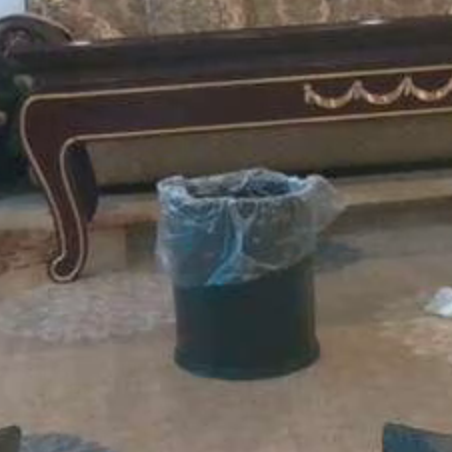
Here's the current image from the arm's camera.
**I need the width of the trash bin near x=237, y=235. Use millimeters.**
213 mm

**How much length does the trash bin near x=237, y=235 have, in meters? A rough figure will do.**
0.33 m

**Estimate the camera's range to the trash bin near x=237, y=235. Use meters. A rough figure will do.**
1.09 m

